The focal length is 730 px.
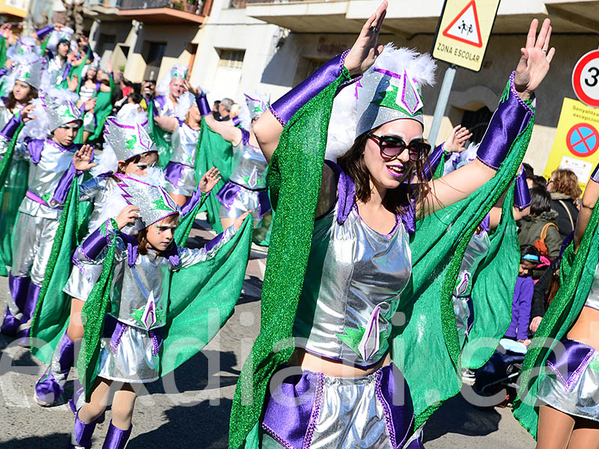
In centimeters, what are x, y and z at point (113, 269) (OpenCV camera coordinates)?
(-91, 22, 354)

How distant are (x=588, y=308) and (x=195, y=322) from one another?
6.78ft

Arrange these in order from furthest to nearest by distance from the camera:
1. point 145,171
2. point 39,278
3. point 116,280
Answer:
1. point 39,278
2. point 145,171
3. point 116,280

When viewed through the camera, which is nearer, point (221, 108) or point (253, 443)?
point (253, 443)

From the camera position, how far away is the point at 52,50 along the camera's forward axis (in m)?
13.3

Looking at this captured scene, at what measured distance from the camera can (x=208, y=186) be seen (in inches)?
171

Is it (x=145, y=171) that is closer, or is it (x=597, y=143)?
(x=145, y=171)

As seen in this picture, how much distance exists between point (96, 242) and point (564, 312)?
7.68 ft

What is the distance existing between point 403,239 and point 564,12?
9.90 m

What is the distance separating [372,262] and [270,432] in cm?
63

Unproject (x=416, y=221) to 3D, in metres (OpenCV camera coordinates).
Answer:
(0.42, -0.01, 2.59)

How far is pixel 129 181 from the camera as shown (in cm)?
387

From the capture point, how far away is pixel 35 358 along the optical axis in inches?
192

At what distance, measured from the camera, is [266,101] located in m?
7.71

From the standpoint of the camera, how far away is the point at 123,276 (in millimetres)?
3650

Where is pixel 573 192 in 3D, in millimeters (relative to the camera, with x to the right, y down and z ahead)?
(2649, -314, 7039)

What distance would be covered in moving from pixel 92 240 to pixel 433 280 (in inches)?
72.7

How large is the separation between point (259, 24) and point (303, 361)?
64.5 ft

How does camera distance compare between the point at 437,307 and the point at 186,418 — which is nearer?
the point at 437,307

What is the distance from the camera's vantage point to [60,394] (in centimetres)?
430

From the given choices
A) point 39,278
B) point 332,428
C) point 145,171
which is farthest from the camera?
point 39,278

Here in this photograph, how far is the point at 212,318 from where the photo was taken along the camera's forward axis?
4083 mm

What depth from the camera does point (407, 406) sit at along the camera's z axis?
2.51 meters
